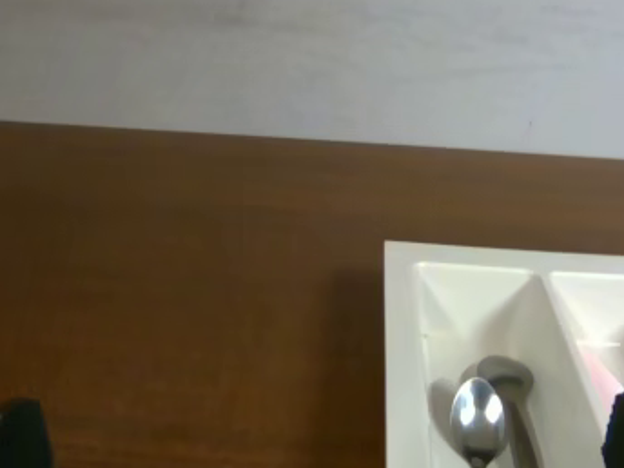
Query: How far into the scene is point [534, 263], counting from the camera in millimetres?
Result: approximately 348 mm
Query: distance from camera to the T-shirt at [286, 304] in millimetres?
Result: I can't see the T-shirt here.
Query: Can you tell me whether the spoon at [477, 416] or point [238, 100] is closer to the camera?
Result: the spoon at [477, 416]
